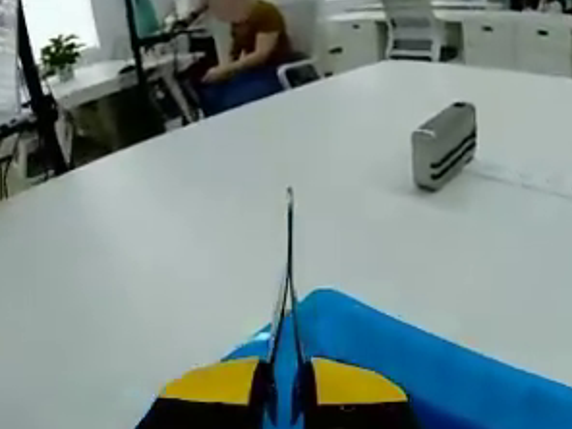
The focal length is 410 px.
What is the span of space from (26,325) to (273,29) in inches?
76.65

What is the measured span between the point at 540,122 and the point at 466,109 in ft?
0.750

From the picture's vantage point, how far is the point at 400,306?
281mm

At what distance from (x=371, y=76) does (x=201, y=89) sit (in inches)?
55.44

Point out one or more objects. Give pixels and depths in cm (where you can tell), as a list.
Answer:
- container (478, 412): 17.3 cm
- tweezers (288, 275)

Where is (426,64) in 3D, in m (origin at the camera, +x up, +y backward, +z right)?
(0.397, -1.007, 0.384)

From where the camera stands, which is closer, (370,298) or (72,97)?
(370,298)

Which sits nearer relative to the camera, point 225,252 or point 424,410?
point 424,410

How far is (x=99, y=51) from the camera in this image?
3.815 m

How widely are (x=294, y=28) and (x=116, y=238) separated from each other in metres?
2.002

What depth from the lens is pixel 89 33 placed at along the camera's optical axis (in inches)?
145.14

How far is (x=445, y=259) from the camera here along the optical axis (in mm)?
317

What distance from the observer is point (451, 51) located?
2.600 meters

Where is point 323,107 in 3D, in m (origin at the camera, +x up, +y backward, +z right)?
(0.203, -0.754, 0.072)

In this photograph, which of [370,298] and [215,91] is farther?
[215,91]

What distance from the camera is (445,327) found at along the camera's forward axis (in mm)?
255

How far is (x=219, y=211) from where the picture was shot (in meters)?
0.446

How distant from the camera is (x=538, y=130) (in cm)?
51.2
